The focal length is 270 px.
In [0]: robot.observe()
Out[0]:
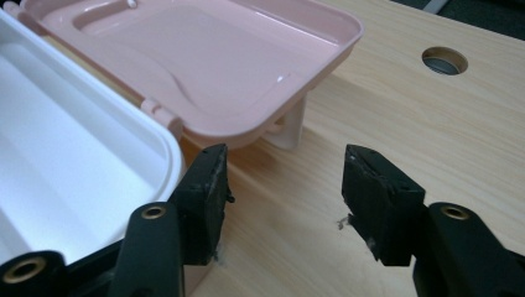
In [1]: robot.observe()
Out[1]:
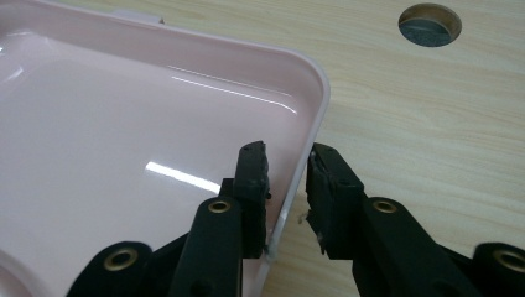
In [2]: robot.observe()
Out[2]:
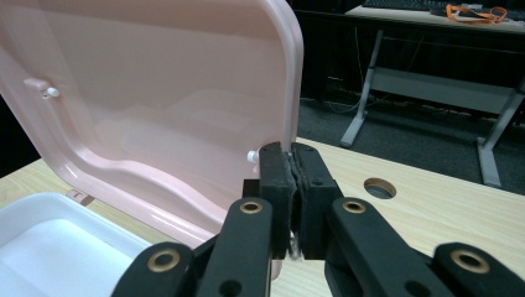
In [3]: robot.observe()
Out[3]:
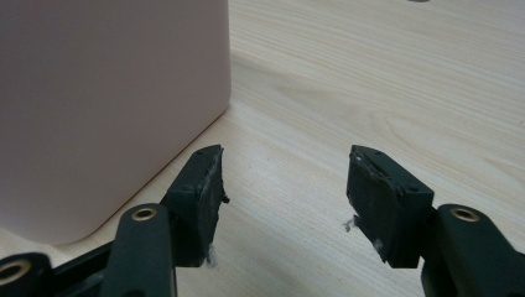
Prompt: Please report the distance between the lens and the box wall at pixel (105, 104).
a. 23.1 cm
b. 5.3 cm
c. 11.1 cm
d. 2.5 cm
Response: c

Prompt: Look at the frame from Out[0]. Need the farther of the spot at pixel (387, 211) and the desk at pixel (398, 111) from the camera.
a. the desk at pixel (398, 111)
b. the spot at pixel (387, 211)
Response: a

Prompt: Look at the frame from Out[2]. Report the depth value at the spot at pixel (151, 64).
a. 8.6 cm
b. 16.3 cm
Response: b

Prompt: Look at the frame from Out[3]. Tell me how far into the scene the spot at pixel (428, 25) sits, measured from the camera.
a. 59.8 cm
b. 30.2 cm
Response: b

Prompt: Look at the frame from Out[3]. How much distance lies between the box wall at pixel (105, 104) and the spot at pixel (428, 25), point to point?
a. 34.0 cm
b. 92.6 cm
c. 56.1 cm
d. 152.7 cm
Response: a

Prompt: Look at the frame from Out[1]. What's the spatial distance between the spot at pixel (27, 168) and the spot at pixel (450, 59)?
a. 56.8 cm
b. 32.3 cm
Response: b

